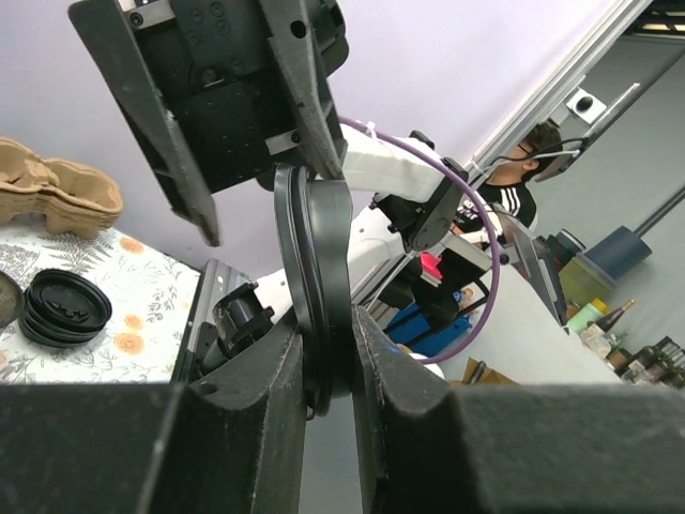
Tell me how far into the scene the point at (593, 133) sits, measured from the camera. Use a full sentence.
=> Measured from the camera, the point at (593, 133) is 0.615 meters away.
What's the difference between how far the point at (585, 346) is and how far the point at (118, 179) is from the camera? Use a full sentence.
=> The additional distance from the camera to the point at (585, 346), beyond the point at (118, 179), is 1.489 meters.
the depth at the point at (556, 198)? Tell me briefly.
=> The depth of the point at (556, 198) is 2.936 meters.
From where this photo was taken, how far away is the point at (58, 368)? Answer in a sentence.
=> The camera's distance to the point at (58, 368) comes out to 0.454 meters.
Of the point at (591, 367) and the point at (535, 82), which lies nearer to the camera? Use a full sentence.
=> In this photo, of the point at (591, 367) and the point at (535, 82), the one closer to the camera is the point at (535, 82).
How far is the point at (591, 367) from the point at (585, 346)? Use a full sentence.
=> The actual distance between the point at (591, 367) and the point at (585, 346) is close to 0.127 meters.
